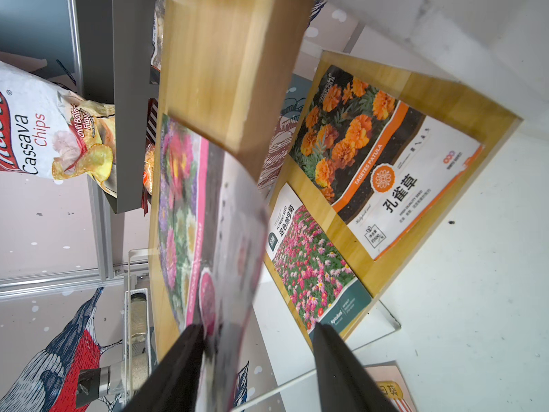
Depth check: is the pink-flower packet @ (311, 264) in front of the spot at pixel (383, 144) from the camera's point of view? Return a boolean.
False
what is distance of the seed bag @ (190, 220) to the camera
(in cm) A rough figure will do. Don't use digits.
Eleven centimetres.
If I'm looking through this camera, how far away is the marigold packet @ (371, 160), in cm? A rough figure will do. Don't use digits.
Twenty-three centimetres.
Tell me the distance from the viewpoint to the spot at pixel (433, 321). (in cm) A rough figure will do. Don't use digits.
Thirty-three centimetres.
From the camera, how far is the spot at pixel (527, 213), in cm? A rough figure will do. Don't use digits.
Twenty-seven centimetres.
I want to know how far the spot at pixel (439, 397) is from the camera. (in cm) A rough figure will do. Don't use digits.
Thirty-three centimetres.
Of the spot at pixel (326, 102) and the spot at pixel (255, 24), which sits deeper in the scene?
The spot at pixel (326, 102).
